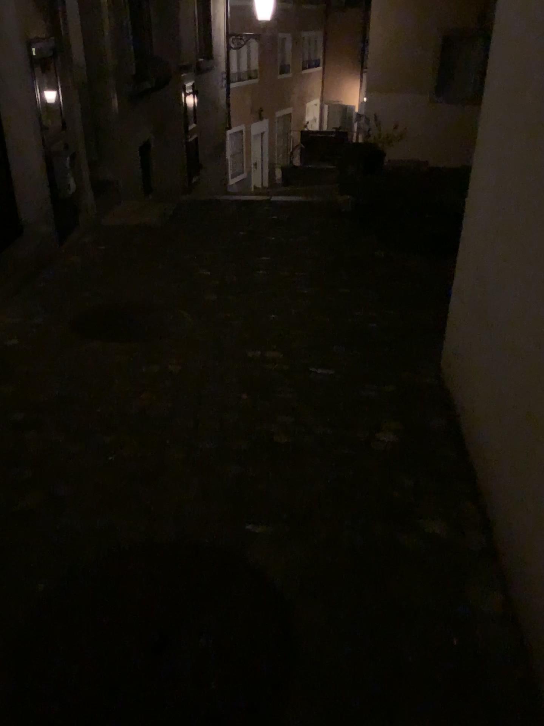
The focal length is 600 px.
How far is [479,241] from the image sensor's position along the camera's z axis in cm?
224

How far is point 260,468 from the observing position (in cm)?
224

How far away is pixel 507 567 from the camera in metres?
1.71

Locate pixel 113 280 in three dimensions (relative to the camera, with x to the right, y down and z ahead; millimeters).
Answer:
(-1139, -537, 4328)

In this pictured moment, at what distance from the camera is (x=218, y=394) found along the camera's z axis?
9.04 feet

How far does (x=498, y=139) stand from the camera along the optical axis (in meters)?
2.03

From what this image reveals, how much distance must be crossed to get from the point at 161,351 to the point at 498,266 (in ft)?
5.94

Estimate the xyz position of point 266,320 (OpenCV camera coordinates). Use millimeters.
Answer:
(-28, -212, 3668)

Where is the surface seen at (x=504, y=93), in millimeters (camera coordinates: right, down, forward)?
(772, -864, 1979)

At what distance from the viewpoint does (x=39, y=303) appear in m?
3.78

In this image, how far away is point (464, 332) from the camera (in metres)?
2.41

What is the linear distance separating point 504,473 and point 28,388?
2.04 meters

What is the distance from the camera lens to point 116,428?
2453 millimetres

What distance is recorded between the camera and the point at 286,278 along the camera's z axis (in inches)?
179
